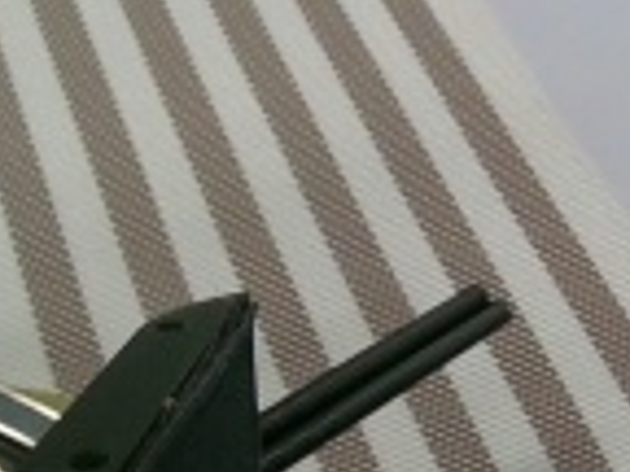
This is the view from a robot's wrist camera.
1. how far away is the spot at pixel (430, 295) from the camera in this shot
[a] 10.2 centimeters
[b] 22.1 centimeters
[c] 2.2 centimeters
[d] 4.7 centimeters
[b] 22.1 centimeters
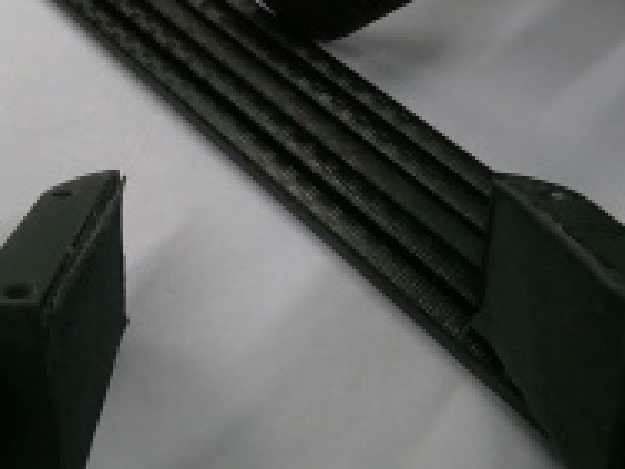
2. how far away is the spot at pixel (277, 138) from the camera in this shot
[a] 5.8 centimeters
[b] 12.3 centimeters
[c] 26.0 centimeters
[b] 12.3 centimeters
